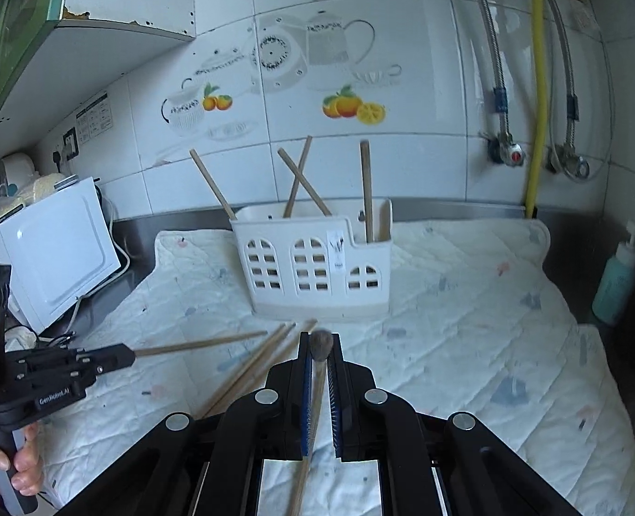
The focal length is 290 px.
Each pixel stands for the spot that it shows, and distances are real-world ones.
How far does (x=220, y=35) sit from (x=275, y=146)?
25.3 cm

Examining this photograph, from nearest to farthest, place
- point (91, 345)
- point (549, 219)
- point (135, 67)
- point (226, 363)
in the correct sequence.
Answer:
point (226, 363), point (91, 345), point (549, 219), point (135, 67)

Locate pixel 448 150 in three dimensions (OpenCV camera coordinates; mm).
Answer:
(211, -175, 406)

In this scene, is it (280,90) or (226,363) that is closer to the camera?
(226,363)

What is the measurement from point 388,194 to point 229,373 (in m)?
0.36

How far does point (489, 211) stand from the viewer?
1.331 feet

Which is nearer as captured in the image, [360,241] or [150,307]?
[360,241]

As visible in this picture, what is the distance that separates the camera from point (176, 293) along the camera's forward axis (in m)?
0.47

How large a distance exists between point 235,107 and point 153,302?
1.239 feet

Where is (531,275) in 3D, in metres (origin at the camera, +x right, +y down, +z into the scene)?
(0.372, 0.026, 0.394)

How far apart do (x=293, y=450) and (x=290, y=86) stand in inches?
19.17

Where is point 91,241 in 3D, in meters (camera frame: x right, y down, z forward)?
(-0.517, -0.045, 0.506)

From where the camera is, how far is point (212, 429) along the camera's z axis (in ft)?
0.22

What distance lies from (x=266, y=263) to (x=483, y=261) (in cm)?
35.2

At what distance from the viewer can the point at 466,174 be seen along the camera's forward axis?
1.359 ft

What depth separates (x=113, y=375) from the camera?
29.0 centimetres

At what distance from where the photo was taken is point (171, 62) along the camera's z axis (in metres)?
0.42

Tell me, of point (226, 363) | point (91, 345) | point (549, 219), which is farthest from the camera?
point (549, 219)

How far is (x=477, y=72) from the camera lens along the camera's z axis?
0.33 m

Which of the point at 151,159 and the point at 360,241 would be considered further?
the point at 151,159

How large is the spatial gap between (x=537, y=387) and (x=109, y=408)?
0.49 meters

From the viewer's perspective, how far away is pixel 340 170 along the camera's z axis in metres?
0.47

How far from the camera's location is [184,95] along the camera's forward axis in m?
0.45
